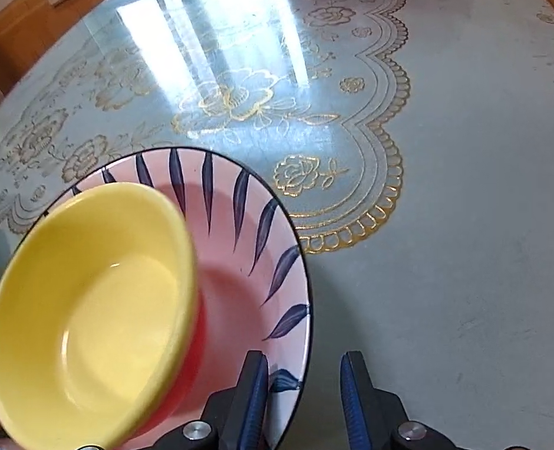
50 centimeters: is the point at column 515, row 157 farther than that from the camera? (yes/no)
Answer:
no
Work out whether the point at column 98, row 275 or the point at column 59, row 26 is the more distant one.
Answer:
The point at column 59, row 26 is farther.
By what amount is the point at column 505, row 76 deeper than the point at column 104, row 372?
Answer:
Around 10.2 centimeters, I think.
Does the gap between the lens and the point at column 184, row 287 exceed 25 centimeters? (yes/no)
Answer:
no
